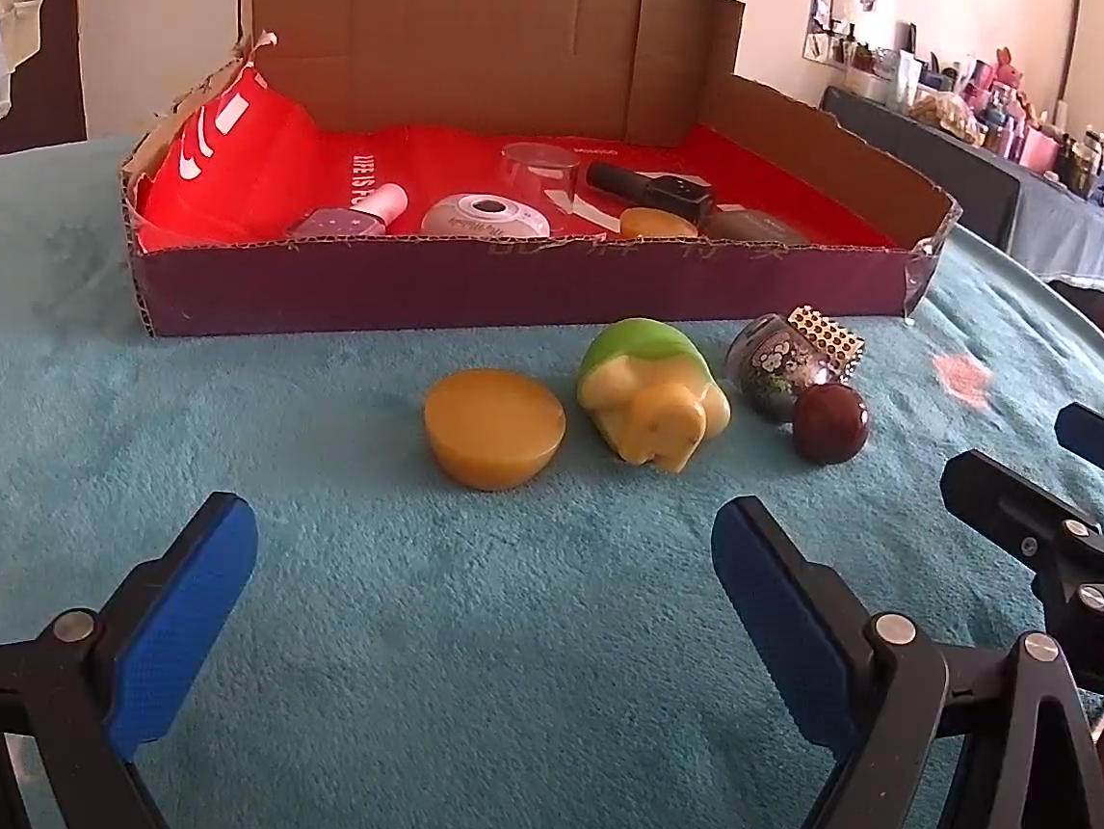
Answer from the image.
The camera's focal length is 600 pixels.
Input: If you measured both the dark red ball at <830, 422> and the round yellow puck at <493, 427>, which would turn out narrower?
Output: the dark red ball
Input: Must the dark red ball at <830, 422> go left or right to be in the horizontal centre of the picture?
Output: left
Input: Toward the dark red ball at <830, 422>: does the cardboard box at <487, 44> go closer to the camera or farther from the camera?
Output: closer
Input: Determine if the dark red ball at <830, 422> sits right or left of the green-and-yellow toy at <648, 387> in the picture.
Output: right
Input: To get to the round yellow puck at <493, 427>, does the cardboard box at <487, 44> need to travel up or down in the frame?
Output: down
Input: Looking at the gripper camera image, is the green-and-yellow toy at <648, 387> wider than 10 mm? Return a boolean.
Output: true
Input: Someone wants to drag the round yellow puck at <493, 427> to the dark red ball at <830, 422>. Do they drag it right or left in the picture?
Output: right
